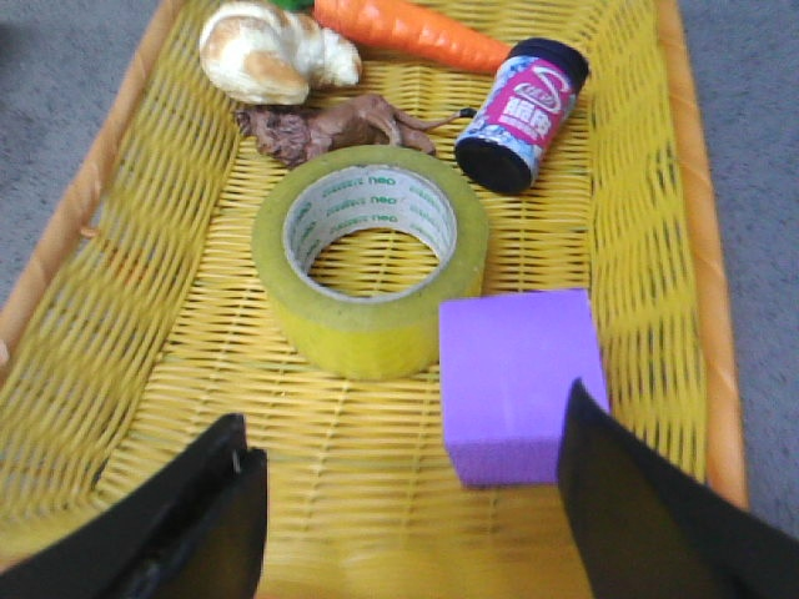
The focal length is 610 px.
Would a gripper nudging the yellow basket at (125,326) straight to the image's vertical midline push it right or left? Format: JSON
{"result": "right"}
To pass between the purple block at (521,382) and the tape without going around either, which side of the tape should the fingers skim past, left or right? Format: JSON
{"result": "right"}
If you pull the purple block at (521,382) toward the centre of the photo, on which side of it are you, right or left? Format: JSON
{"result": "left"}
Turn the image a quarter turn counterclockwise. Which of the tape or the carrot would then be further left? Format: JSON
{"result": "the carrot"}
If a depth cutoff kept only the closer of the tape and the purple block at (521,382), would the tape be cut out? Format: JSON
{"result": "yes"}
